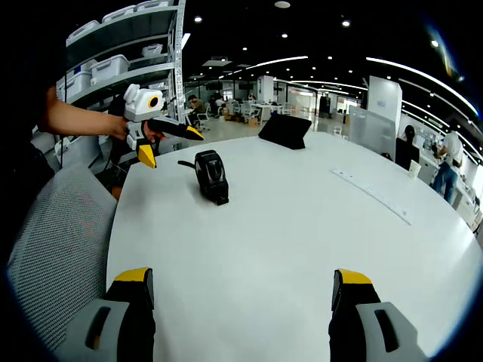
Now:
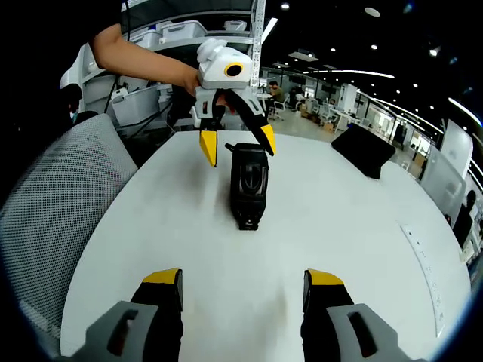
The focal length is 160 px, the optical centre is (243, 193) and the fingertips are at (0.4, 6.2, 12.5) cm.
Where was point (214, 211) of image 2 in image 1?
[195, 202]
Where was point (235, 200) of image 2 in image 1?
[209, 188]
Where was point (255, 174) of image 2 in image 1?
[216, 166]
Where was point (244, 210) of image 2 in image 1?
[216, 192]
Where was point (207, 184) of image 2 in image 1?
[180, 190]
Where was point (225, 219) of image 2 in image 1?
[205, 203]
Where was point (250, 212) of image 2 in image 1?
[220, 192]
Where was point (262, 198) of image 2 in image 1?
[224, 181]
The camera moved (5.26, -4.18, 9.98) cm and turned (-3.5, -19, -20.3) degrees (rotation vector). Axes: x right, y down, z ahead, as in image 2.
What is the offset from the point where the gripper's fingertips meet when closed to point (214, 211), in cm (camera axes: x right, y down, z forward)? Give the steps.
Same point in image 1: (195, 202)
Lens distortion: small
With the camera's turn undone = (195, 202) rotated by (3.5, 19, 20.3) degrees = (250, 185)
Disparity in x = 250 − 214 = 36 px
Pixels from centre = 250 − 243 = 7 px
Depth = (focal length × move right − pixels from centre × move ahead) / disparity = (160 × 5.26 − 7 × 9.98) / 36 = (841.6 − 69.86) / 36 = 771.74 / 36 = 21.4 cm
Right of the camera = (x − centre x) × depth / focal length = (214 − 243) × 21.4 / 160 = -3.9 cm
Down from the camera = (y − centre y) × depth / focal length = (211 − 193) × 21.4 / 160 = 2.4 cm
Offset = (right, down, depth) − fingertips = (-3.9, 2.4, 21.4) − (0.4, 6.2, 12.5) = (-4.3, -3.8, 8.9) cm
Is that point where the fingertips would close? no
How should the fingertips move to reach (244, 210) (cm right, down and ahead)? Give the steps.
Same point in image 1: (216, 192)
Lens distortion: small
With the camera's turn undone = (216, 192) rotated by (3.5, 19, 20.3) degrees = (272, 182)
Disparity in x = 272 − 244 = 28 px
Pixels from centre = 272 − 243 = 29 px
Depth = (focal length × move right − pixels from centre × move ahead) / disparity = (160 × 5.26 − 29 × 9.98) / 28 = (841.6 − 289.42) / 28 = 552.18 / 28 = 19.7 cm
Right of the camera = (x − centre x) × depth / focal length = (244 − 243) × 19.7 / 160 = 0.1 cm
Down from the camera = (y − centre y) × depth / focal length = (210 − 193) × 19.7 / 160 = 2.1 cm
Offset = (right, down, depth) − fingertips = (0.1, 2.1, 19.7) − (0.4, 6.2, 12.5) = (-0.3, -4.1, 7.2) cm
Is that point where the fingertips would close? no
